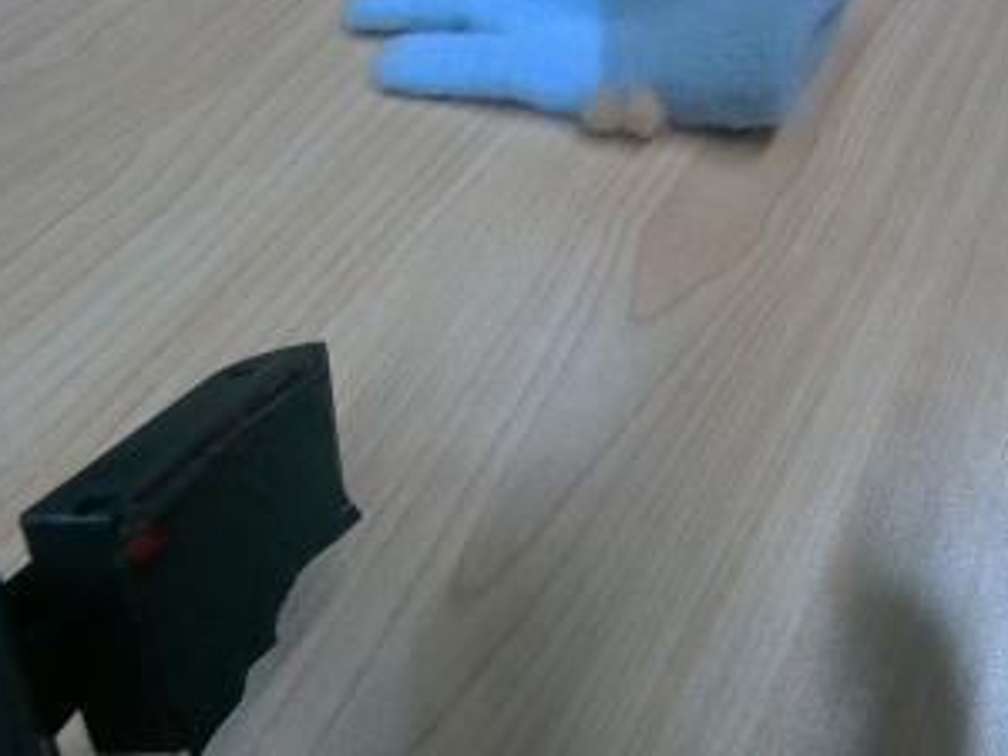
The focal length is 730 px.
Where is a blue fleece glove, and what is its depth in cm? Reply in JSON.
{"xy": [640, 42], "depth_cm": 16.3}
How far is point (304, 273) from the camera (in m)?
0.147
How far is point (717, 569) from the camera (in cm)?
11.0
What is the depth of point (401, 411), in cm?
12.8
